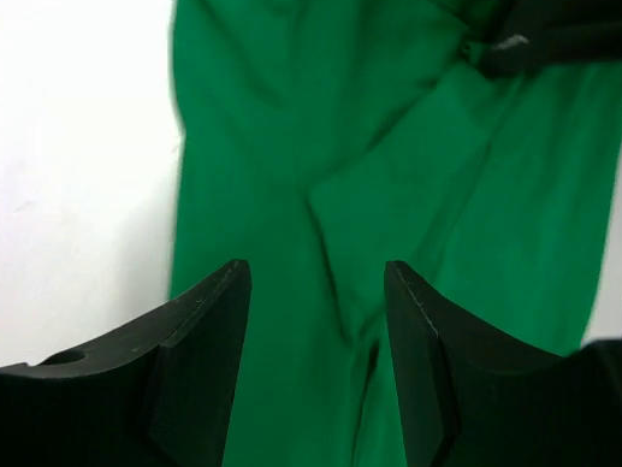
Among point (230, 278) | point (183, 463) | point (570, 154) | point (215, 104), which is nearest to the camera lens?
point (183, 463)

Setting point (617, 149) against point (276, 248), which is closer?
point (276, 248)

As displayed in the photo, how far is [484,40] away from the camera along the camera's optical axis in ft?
0.746

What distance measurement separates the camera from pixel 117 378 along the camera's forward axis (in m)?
0.061

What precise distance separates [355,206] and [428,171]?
41 millimetres

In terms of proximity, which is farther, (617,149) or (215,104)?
(617,149)

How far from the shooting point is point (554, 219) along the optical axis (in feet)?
0.831

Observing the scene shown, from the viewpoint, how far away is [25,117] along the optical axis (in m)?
0.198

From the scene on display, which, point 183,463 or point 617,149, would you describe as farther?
point 617,149

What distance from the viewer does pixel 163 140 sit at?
21.1 cm

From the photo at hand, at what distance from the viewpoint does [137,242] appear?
21.4cm

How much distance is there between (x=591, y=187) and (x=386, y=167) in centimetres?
12.6

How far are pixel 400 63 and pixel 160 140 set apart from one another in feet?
0.387

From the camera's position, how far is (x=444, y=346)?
8.0cm

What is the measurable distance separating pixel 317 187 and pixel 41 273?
0.126 metres

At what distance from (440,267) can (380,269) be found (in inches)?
1.36

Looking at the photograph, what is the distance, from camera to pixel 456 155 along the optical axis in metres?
0.228

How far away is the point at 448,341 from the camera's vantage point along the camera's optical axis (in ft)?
0.270

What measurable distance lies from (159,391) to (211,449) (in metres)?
0.039

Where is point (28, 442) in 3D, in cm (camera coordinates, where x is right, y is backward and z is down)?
(-2.9, -4.9, 2.1)

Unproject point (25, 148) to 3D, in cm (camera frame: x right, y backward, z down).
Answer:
(-11.9, -20.0, -3.6)

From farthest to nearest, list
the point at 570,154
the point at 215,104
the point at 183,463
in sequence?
1. the point at 570,154
2. the point at 215,104
3. the point at 183,463

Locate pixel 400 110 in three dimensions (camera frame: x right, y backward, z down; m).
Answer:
(0.044, -0.227, -0.061)
